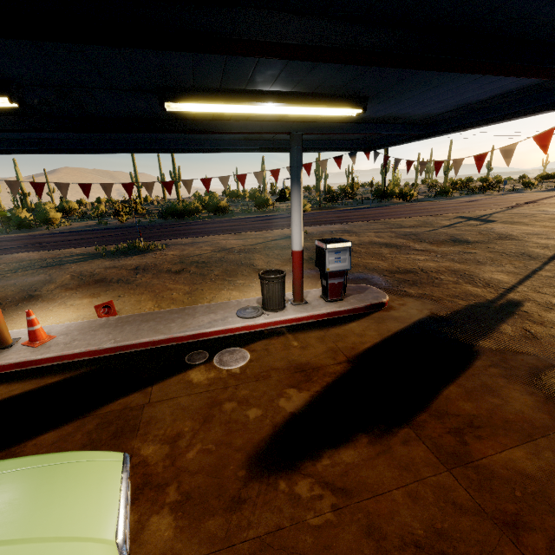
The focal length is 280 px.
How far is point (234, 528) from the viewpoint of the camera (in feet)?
8.58

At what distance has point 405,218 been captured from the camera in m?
19.3

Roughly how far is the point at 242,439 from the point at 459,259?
10564 millimetres

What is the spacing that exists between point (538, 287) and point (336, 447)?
26.8 feet

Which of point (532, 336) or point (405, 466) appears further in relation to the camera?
point (532, 336)

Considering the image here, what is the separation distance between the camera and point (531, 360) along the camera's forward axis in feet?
15.9

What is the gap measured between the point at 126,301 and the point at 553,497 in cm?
896

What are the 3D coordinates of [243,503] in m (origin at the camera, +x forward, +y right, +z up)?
(2.82, -0.35, -2.30)

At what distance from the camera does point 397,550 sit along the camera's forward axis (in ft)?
7.93

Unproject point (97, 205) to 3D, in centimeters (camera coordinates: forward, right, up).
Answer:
(3631, -2355, 936)

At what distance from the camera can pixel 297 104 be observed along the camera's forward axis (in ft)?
13.5

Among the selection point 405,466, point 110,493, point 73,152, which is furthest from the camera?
point 73,152

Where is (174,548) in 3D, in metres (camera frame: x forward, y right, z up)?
(2.49, -0.92, -2.43)

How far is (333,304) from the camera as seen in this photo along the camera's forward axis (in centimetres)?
690

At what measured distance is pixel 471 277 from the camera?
8773 mm

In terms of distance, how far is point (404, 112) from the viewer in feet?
17.4

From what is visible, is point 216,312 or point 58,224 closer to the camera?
point 216,312

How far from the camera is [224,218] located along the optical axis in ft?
80.5

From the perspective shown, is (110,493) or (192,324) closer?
(110,493)

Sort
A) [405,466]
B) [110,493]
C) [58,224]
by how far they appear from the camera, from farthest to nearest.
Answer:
[58,224] > [405,466] > [110,493]

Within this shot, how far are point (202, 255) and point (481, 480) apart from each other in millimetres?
11211

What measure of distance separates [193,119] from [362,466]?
6080mm

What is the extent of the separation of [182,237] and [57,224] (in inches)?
619
